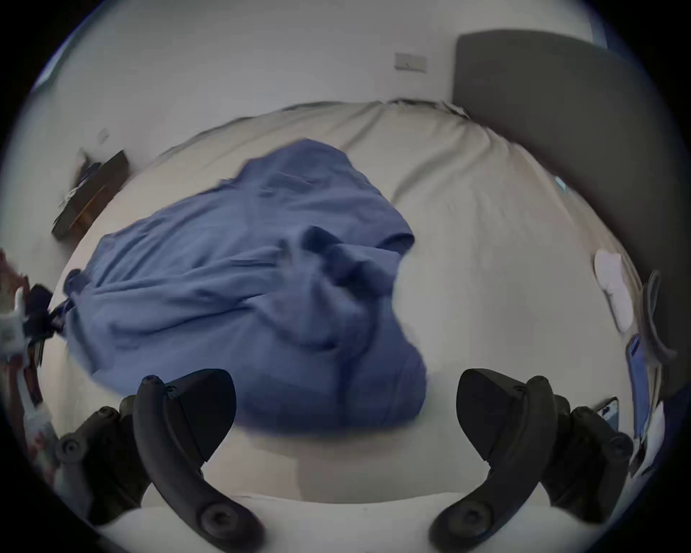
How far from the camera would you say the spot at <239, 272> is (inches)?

~6.2 in

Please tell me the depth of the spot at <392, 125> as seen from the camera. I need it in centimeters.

~45.9 cm

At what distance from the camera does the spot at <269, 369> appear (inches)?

~4.5 in

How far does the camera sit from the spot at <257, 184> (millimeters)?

~246 mm

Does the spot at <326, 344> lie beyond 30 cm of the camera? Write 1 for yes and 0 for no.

0

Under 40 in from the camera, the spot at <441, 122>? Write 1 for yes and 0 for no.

1

